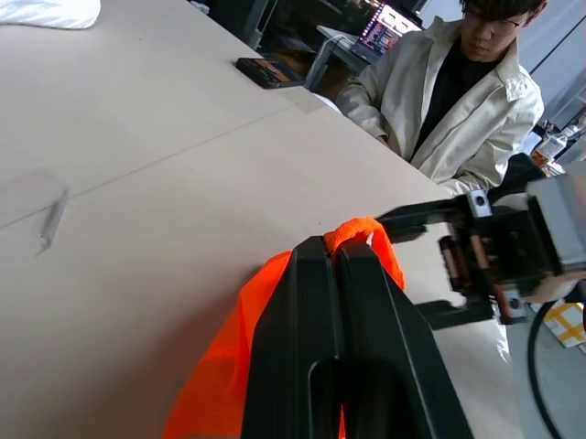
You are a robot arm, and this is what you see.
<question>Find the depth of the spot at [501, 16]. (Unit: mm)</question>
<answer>791mm</answer>
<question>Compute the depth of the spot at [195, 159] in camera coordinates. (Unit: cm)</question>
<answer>33.9cm</answer>
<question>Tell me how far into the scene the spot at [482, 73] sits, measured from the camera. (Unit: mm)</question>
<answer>859mm</answer>
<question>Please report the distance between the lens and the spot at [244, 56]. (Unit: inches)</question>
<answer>24.5in</answer>
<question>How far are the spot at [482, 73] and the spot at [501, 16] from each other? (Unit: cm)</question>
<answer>12.2cm</answer>
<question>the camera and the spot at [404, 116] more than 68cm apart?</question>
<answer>yep</answer>
